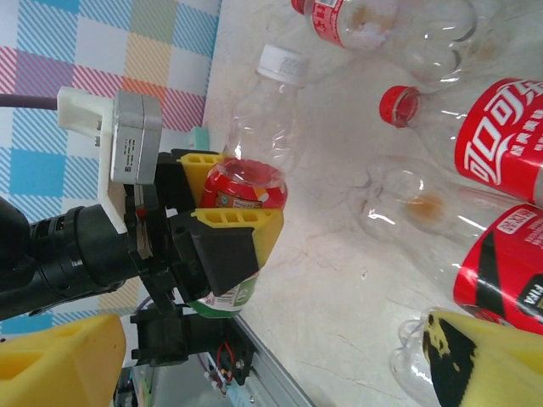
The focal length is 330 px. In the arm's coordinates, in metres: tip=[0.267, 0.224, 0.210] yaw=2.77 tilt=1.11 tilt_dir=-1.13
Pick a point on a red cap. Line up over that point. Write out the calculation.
Red cap: pixel (399, 105)
Spot straight below the gripper: (488, 303)
Offset right in the picture ≈ -0.054 m
Offset up in the picture ≈ 0.140 m
Picture right, in the arm's axes = (cos(yaw), sin(yaw)) = (cos(2.77), sin(2.77)) = (-0.932, 0.363)
Picture up, in the arm's axes = (-sin(yaw), cos(yaw)) = (-0.363, -0.932)
Move = offset right × picture right + offset up × picture up = -0.054 × (-0.932, 0.363) + 0.140 × (-0.363, -0.932) = (0.000, -0.150) m
New position = tip + move = (0.267, 0.224) + (0.000, -0.150) = (0.267, 0.074) m
Length of the move = √(0.000² + (-0.150)²) = 0.150 m
Lined up already (within 0.02 m)? 0.150 ≥ 0.02, so no
